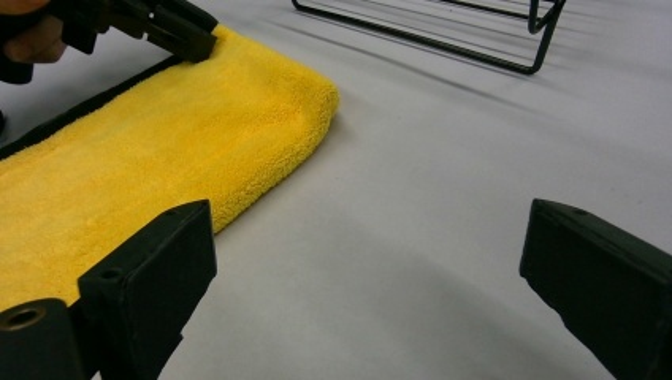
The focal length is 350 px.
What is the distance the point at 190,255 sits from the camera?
0.079 m

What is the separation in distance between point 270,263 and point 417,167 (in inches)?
3.32

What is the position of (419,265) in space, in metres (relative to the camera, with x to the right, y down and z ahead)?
(0.035, 0.031, 0.141)

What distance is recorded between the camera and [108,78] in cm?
28.0

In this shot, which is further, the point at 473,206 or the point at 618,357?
the point at 473,206

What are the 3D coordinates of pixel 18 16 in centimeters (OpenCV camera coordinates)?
(-17.9, -9.9, 19.4)

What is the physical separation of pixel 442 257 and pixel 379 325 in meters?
0.038

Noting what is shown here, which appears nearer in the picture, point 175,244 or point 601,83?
point 175,244

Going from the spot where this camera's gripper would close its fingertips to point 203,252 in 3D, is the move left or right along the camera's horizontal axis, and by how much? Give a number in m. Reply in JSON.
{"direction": "left", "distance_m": 0.041}

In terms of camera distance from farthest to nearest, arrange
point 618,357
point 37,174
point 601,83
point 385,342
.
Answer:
point 37,174, point 601,83, point 385,342, point 618,357

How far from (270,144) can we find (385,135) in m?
0.062

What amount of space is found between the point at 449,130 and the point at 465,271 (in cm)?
7.8

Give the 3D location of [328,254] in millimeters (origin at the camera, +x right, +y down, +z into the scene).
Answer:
(-3, 28, 152)

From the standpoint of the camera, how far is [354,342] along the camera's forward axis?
0.422ft

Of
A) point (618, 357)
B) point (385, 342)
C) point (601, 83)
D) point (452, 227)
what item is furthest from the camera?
point (601, 83)

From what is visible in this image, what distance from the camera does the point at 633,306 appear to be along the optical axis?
6.3 centimetres

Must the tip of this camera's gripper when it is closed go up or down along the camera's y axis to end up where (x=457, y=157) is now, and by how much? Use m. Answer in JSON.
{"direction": "up", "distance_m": 0.025}

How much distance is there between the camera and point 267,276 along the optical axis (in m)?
0.151

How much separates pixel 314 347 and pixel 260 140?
106 millimetres

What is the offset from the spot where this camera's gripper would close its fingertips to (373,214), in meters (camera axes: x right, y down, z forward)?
(0.009, 0.003, 0.047)

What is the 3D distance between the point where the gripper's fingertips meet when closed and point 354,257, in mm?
42

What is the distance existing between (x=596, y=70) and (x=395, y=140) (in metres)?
0.117

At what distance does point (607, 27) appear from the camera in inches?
8.00

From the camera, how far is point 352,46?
0.241 metres

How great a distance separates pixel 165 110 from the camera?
0.703 ft

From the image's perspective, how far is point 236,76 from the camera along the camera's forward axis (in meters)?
0.218

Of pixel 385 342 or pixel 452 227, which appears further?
pixel 452 227
